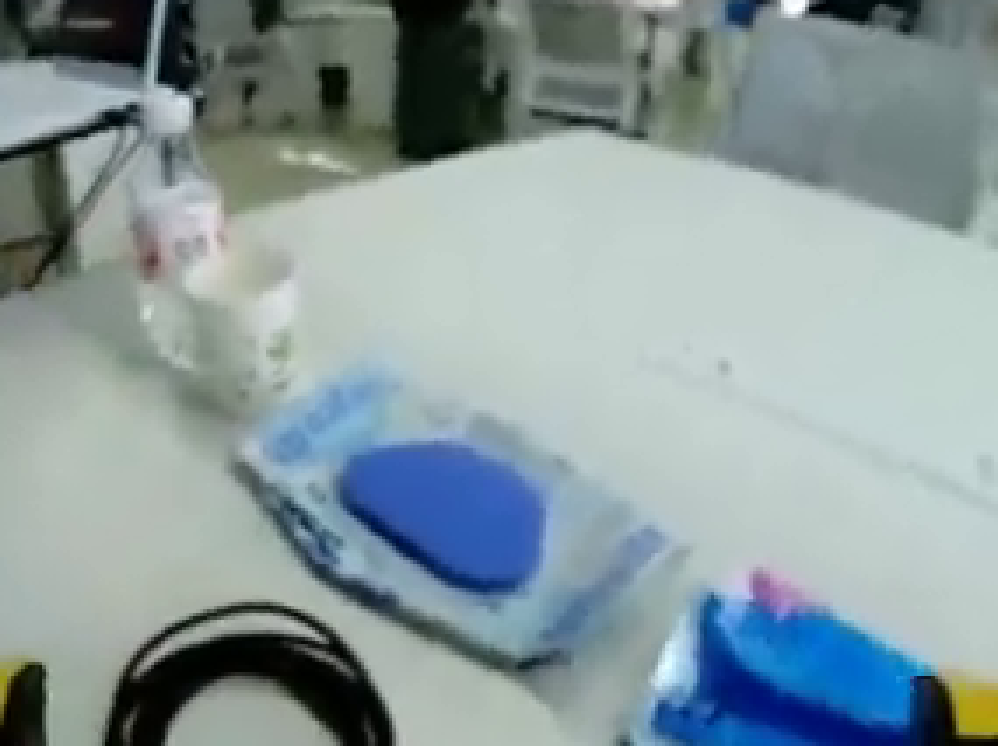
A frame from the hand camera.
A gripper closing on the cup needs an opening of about 6 cm.
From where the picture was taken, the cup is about 41 cm away.
